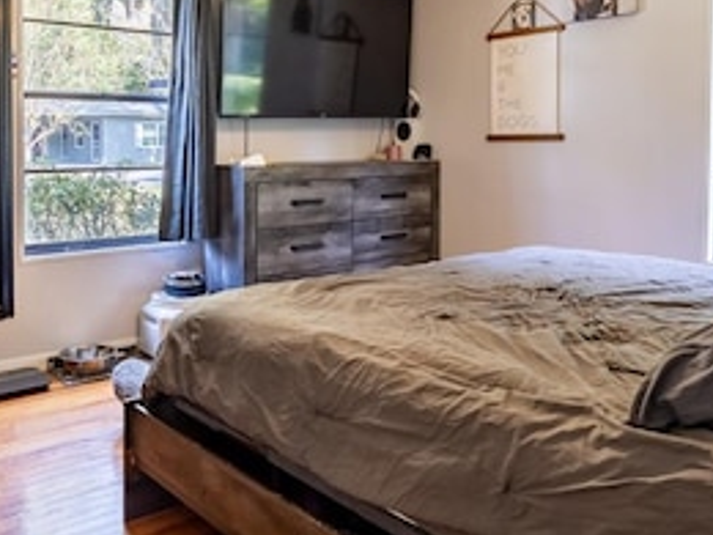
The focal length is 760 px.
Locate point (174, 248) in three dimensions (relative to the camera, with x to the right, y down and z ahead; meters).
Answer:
(-1.09, -0.13, 4.50)

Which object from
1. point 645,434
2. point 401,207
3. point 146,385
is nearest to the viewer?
point 645,434

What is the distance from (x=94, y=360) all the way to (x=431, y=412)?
278 centimetres

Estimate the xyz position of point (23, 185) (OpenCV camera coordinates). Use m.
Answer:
(-1.73, -0.43, 3.82)

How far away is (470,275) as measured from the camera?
2.83 meters

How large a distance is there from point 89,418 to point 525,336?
2.15m

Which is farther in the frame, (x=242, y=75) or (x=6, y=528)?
(x=242, y=75)

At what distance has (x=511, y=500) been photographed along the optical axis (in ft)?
4.86

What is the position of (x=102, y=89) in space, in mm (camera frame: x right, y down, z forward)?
(-1413, -995, 4050)

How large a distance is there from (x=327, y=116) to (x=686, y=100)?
6.86 ft

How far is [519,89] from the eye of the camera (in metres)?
4.58

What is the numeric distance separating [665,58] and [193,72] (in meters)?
2.51

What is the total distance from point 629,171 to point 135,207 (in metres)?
2.74

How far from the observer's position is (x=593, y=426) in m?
1.44

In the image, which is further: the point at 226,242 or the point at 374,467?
the point at 226,242

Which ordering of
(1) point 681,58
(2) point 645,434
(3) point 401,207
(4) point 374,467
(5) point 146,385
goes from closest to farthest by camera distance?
(2) point 645,434 < (4) point 374,467 < (5) point 146,385 < (1) point 681,58 < (3) point 401,207

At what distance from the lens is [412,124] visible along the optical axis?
17.3ft

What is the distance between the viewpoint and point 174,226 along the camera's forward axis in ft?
13.9

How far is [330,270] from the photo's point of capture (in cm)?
464

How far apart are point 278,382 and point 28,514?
1.18 m

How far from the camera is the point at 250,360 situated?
2081 millimetres

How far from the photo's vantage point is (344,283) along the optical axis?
262 centimetres
